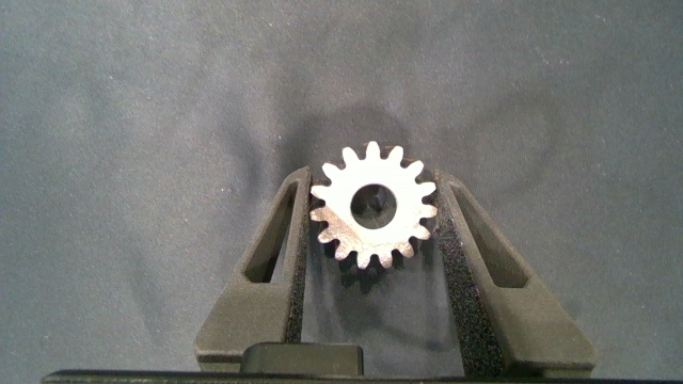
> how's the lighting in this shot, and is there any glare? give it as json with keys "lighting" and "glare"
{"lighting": "bright on the central part, dimmer around it", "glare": true}
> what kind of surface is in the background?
a plain dark grey surface
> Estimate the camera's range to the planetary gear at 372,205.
13.0 centimeters
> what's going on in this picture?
a shiny metal gear with a round hole in the middle sits between the two dark fingers of a gripper, over a plain grey surface.
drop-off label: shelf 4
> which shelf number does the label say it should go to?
shelf 4
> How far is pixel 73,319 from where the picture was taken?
14.5 centimeters
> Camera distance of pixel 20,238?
14.0 centimeters
